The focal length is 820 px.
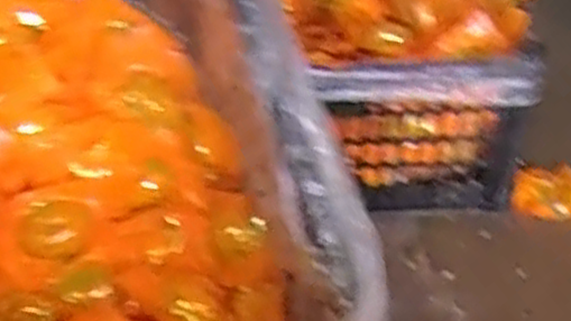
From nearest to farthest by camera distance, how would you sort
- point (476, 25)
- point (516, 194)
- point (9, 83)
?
point (9, 83) < point (476, 25) < point (516, 194)

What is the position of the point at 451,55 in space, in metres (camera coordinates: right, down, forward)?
(0.186, -0.118, 0.923)

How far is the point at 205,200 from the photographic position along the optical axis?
0.69 metres

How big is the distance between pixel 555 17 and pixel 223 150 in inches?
27.17

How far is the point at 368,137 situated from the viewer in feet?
3.13

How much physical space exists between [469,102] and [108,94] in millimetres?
416

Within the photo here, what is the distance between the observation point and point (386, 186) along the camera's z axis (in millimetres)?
1027

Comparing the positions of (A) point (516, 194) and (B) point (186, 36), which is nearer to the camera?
(B) point (186, 36)

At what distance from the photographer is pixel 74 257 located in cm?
63.8

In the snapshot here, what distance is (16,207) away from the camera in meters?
0.62

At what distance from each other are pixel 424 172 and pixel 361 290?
1.682ft

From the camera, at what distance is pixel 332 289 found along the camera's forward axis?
1.749 ft

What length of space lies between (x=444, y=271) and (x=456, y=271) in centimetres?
1.3

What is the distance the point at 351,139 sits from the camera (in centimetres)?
95.1

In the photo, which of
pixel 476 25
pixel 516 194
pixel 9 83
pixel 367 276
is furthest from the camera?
pixel 516 194

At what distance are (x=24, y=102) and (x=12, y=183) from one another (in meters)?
0.07

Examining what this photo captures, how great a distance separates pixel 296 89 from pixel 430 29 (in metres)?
0.45

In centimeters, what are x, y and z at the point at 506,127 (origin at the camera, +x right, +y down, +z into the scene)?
(26.0, -3.9, 97.5)

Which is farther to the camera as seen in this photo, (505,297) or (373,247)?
(505,297)

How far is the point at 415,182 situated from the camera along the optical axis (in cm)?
102.5

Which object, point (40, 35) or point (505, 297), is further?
point (505, 297)

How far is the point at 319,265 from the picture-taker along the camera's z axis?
53.2 cm

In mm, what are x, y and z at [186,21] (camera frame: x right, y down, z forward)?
(-82, -115, 672)
